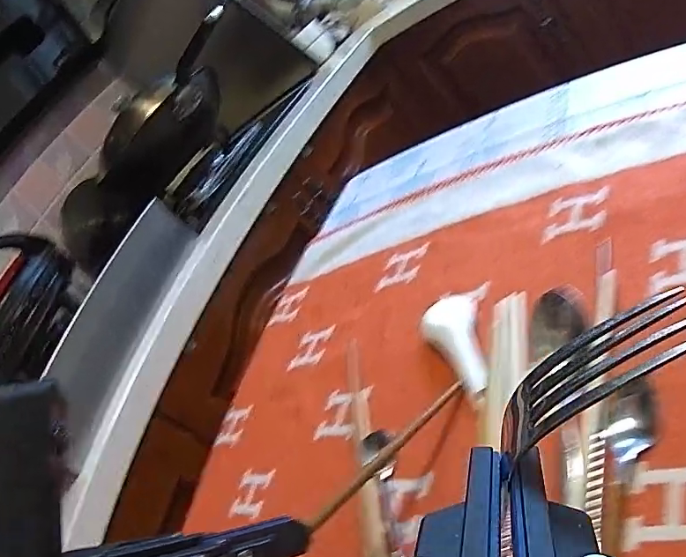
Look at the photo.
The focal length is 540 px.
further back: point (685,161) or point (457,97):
point (457,97)
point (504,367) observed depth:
320 millimeters
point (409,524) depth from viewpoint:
300 millimeters
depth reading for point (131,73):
1207 millimeters
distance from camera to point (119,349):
646 millimeters
